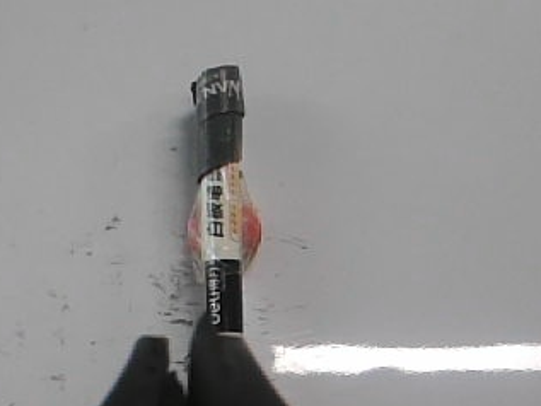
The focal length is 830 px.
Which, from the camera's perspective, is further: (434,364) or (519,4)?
(519,4)

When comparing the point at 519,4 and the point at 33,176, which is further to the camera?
the point at 519,4

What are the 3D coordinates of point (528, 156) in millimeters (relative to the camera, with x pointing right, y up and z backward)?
(107, 20, -363)

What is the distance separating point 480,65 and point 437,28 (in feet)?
0.080

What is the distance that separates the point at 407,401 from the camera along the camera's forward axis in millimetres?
337

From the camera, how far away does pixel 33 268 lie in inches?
13.36

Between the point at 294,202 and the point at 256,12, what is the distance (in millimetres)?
87

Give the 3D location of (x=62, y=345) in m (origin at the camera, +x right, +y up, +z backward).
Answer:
(-0.084, -0.058, -0.333)

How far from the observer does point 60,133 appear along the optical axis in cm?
35.4

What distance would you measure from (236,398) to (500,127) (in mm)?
289

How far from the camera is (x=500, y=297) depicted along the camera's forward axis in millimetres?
349

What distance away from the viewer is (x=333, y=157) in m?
0.359

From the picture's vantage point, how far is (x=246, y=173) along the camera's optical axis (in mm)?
355

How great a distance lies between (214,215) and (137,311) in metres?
0.053

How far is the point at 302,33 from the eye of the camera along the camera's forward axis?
1.215 feet

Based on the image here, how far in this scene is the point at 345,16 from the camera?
1.224 ft

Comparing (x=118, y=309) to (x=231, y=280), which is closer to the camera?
(x=231, y=280)

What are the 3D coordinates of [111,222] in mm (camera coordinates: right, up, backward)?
(-66, -8, -346)

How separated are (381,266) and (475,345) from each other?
0.156 ft

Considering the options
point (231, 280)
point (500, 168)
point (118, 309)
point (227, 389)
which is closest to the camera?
point (227, 389)

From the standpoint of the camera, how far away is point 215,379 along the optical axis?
106 mm

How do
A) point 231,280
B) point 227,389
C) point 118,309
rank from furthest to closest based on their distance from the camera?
point 118,309 > point 231,280 > point 227,389

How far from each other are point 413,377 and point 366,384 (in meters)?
0.019
